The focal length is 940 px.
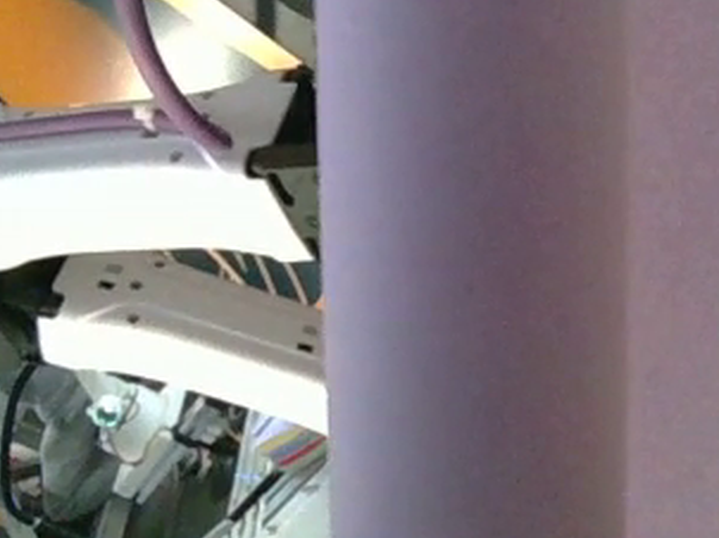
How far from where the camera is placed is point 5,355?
47.5cm

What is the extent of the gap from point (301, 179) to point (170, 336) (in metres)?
0.158

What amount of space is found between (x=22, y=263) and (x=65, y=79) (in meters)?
0.395

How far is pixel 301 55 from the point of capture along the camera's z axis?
1.012 ft

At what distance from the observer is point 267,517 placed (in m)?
1.038

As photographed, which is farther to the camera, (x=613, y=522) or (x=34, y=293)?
(x=34, y=293)

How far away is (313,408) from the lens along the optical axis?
0.467 m

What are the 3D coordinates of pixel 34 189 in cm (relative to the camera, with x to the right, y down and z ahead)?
(-13.1, -3.3, 39.3)

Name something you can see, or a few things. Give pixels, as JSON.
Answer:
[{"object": "curled paper", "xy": [570, 132]}]

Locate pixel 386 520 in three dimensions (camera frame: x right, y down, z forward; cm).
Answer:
(0.2, 1.4, 5.2)

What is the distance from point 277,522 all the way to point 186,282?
0.584 metres

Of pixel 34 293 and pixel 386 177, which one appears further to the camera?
pixel 34 293

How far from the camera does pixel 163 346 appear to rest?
0.465m

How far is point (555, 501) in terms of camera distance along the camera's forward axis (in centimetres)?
5.1

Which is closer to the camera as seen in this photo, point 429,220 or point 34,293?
point 429,220

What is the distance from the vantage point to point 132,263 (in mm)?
478

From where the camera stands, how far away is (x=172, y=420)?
1.518 meters

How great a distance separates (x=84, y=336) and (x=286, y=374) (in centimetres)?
9.9
